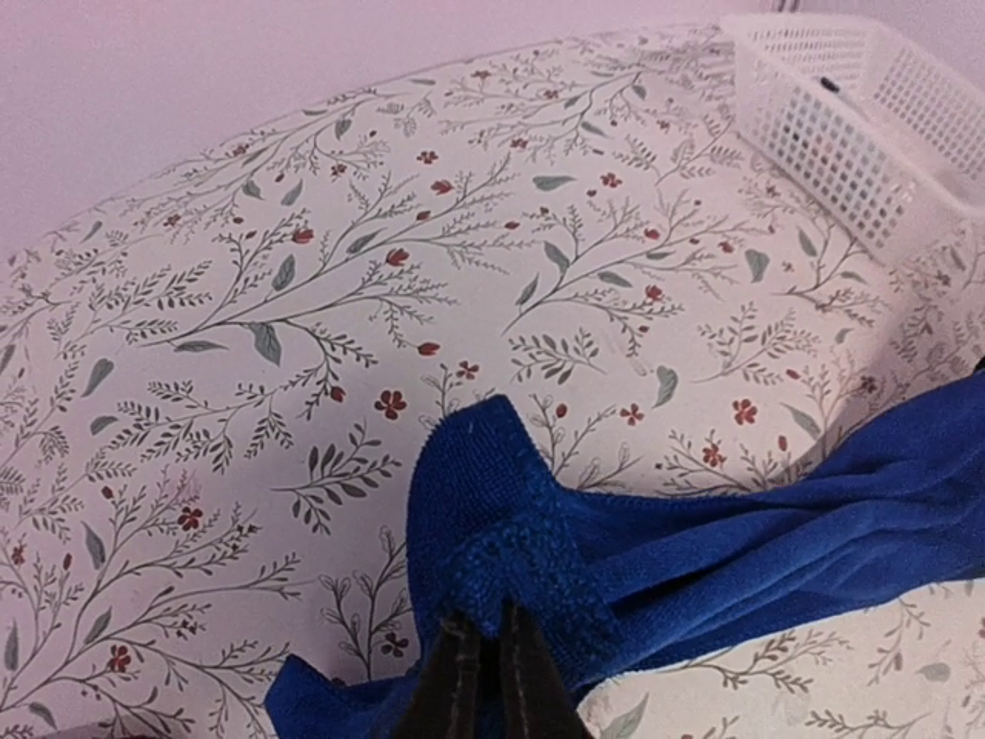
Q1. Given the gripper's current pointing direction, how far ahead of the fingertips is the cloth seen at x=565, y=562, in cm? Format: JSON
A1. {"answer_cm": 0.7}

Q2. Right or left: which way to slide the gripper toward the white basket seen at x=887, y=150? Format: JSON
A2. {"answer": "right"}

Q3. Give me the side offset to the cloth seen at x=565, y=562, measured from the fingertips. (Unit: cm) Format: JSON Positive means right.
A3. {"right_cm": 1.5}

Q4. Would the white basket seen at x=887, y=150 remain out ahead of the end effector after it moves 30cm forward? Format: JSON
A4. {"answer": false}

